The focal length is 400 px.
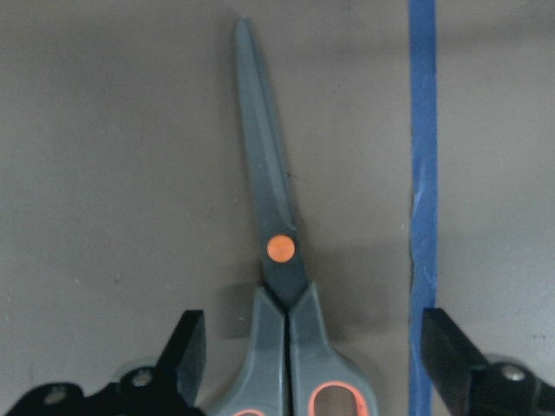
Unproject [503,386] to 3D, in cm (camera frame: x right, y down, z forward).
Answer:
(5.5, 4.5, 10.0)

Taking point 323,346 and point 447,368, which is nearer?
point 447,368

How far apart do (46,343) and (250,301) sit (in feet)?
0.265

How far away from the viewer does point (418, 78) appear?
0.152m

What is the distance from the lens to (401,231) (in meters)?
0.159

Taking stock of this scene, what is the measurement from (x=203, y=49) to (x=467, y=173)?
112 millimetres

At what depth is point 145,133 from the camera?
14.8 centimetres

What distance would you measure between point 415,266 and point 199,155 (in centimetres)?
9.6

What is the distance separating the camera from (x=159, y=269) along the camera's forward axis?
0.507 feet

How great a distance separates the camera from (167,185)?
151 millimetres

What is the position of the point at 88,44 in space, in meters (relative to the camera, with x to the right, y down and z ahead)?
(-0.069, -0.058, 0.143)

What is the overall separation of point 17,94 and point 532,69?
19.2 cm

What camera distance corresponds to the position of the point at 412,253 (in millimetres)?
161

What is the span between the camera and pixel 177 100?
147 mm

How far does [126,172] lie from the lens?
14.9 cm

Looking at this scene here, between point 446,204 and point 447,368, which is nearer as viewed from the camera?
point 447,368

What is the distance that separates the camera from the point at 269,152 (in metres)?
0.149

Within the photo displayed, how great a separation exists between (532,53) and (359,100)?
70mm

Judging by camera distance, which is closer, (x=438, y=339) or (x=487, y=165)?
(x=438, y=339)

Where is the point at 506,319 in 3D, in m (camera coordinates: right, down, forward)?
(0.094, 0.047, 0.167)

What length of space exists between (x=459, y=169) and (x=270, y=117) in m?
0.077
